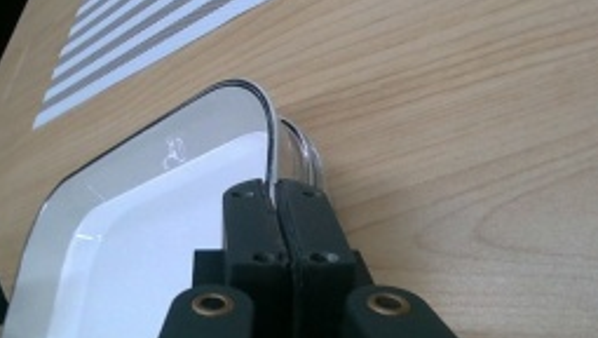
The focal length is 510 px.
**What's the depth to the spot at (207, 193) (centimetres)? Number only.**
18.7

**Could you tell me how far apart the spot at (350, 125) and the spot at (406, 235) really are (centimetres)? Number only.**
4.7

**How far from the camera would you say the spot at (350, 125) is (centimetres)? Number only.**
17.4

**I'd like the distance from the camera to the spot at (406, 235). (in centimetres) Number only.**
14.3

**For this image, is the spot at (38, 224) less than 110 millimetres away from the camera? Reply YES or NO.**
NO.

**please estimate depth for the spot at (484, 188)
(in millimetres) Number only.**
137

